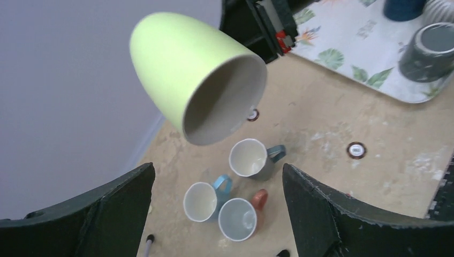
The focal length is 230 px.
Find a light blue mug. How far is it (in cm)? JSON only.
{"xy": [205, 197], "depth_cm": 50.7}
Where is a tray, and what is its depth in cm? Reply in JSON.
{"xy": [350, 40], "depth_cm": 59.7}
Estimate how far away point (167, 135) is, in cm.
74.4
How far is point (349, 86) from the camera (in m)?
0.56
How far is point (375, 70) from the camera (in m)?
0.54
